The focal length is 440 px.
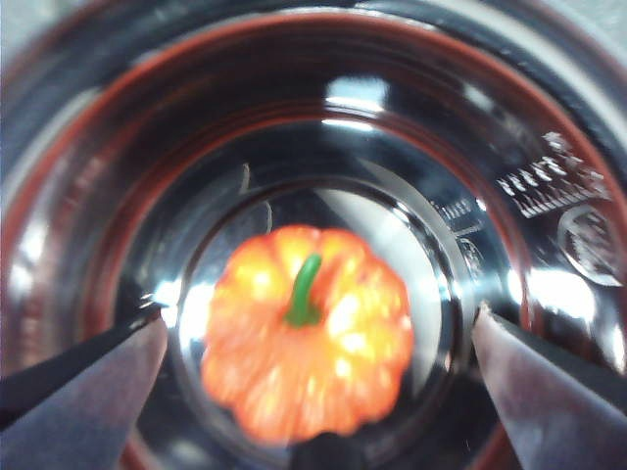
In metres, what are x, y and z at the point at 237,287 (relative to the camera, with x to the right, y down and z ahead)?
(-0.028, 0.018, 0.150)

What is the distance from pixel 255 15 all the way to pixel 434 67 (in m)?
0.061

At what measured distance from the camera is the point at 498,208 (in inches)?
7.25

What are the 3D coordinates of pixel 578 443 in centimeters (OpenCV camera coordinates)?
(4.5, 3.7, 7.8)

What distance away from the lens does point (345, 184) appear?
0.695ft

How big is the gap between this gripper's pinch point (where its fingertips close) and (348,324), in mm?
18

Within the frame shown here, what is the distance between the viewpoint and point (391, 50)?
0.148 m

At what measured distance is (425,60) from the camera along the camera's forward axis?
148 mm

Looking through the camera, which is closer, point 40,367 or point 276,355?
point 40,367

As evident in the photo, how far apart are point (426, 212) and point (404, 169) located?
2.5cm

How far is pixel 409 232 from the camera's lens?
0.707 ft

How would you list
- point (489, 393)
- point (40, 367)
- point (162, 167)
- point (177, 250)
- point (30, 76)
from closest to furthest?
point (40, 367), point (489, 393), point (30, 76), point (162, 167), point (177, 250)

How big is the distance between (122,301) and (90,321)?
15 millimetres

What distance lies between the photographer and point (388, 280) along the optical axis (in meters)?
0.154

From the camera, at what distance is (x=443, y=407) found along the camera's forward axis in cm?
19.1

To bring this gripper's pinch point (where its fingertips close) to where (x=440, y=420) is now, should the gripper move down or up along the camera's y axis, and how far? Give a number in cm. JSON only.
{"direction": "down", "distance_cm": 5.3}

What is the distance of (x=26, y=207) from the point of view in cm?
14.2

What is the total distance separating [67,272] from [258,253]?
69mm

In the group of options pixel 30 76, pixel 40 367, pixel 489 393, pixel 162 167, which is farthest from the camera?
pixel 162 167

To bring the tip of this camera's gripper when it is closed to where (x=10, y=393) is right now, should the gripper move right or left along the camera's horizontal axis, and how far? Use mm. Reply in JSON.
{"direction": "left", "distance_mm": 48}

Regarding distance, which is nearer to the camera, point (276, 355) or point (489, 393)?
point (489, 393)

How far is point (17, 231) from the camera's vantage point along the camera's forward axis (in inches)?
5.54

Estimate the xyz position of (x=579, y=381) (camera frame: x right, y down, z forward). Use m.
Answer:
(0.048, 0.028, 0.083)

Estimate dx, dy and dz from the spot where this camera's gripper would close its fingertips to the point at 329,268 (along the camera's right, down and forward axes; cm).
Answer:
(0.3, -1.4, 1.8)

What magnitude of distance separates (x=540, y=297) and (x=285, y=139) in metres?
0.124

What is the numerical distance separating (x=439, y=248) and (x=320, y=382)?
0.098 m

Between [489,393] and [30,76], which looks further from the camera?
[30,76]
